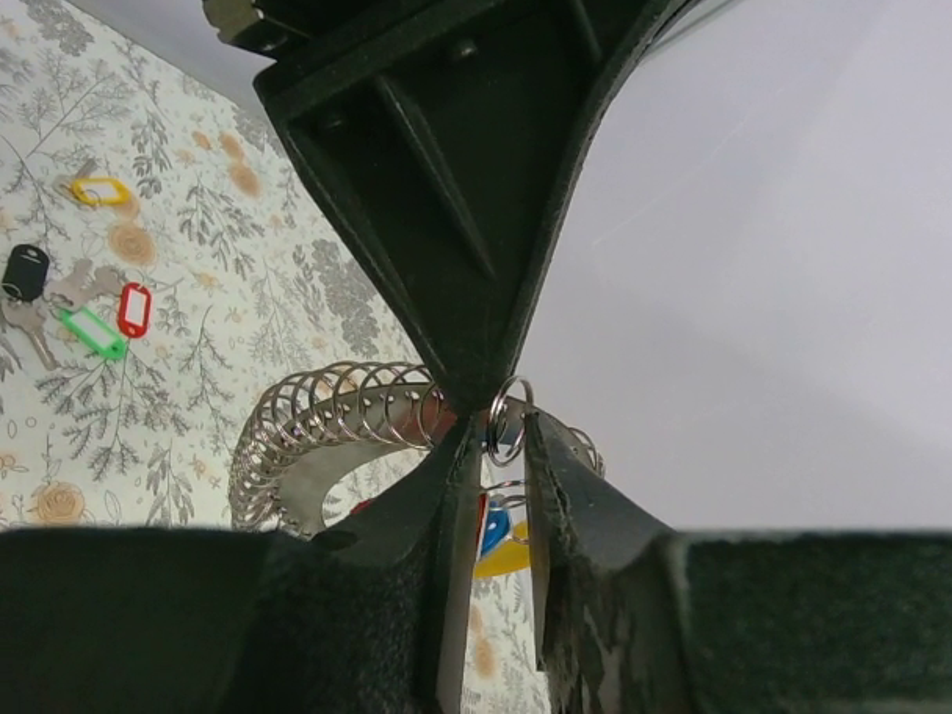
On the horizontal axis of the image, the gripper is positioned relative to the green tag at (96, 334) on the right.
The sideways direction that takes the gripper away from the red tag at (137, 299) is right.
